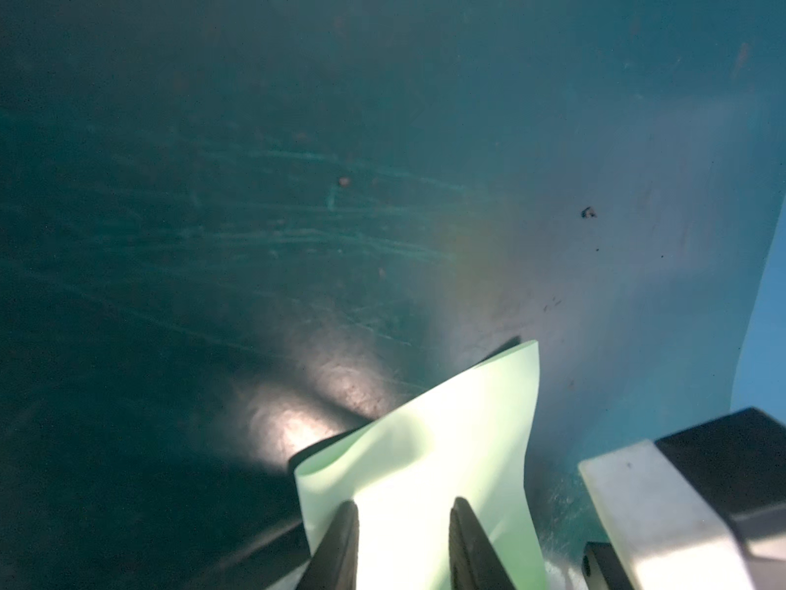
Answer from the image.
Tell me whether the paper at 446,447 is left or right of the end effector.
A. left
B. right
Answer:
B
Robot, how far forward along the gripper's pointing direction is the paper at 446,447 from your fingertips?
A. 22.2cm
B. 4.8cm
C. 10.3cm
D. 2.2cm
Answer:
D
